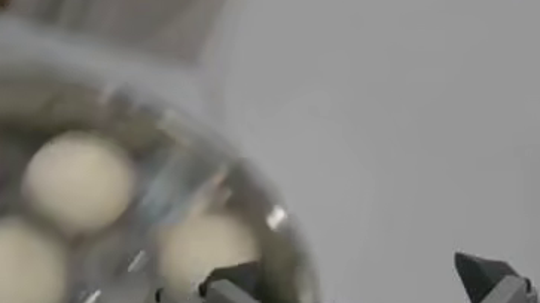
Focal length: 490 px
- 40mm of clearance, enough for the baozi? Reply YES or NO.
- NO
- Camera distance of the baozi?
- Maybe 354mm.
